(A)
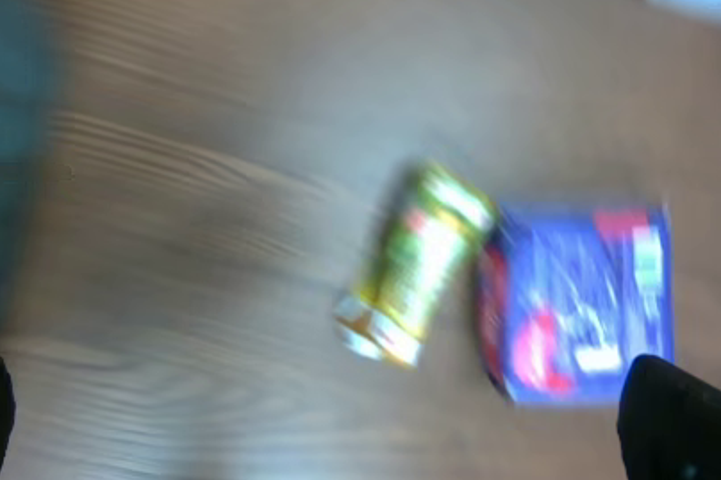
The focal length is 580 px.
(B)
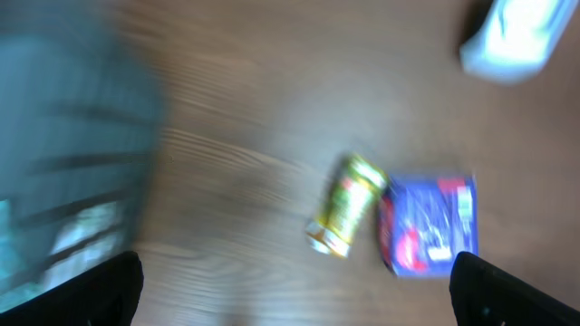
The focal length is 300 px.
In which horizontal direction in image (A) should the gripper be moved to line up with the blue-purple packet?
right

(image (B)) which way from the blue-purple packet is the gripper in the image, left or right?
left

